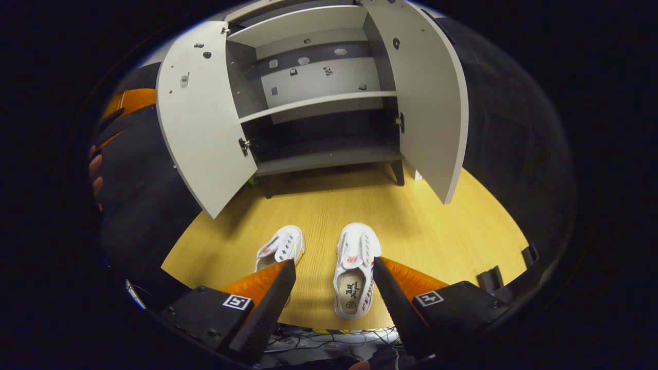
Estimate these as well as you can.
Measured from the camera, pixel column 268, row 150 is 62.5 centimetres away.
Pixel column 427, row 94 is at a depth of 20.5 centimetres.
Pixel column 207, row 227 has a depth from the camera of 48.8 centimetres.
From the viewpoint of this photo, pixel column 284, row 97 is 59.3 centimetres away.
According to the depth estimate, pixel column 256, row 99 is 51.7 centimetres from the camera.
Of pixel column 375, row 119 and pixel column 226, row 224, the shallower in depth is pixel column 226, row 224.
